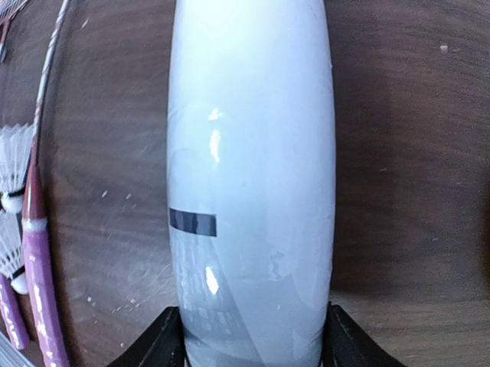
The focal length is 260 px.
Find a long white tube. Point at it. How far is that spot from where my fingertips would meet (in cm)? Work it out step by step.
Where the fingertips would meet: at (252, 320), depth ≈ 9.2 cm
Long white tube: at (250, 153), depth ≈ 6.6 cm
Forward = object depth - fingertip depth = 6.6 - 9.2 = -2.6 cm
Right of the fingertips ≈ -0.1 cm
Down from the fingertips ≈ -6.2 cm
Straight-line distance = √(forward² + right² + down²) = √((-2.6)² + (-0.1)² + (-6.2)²) = 6.7 cm
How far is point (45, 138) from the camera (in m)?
0.17
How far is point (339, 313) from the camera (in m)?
0.08
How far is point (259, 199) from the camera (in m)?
0.07
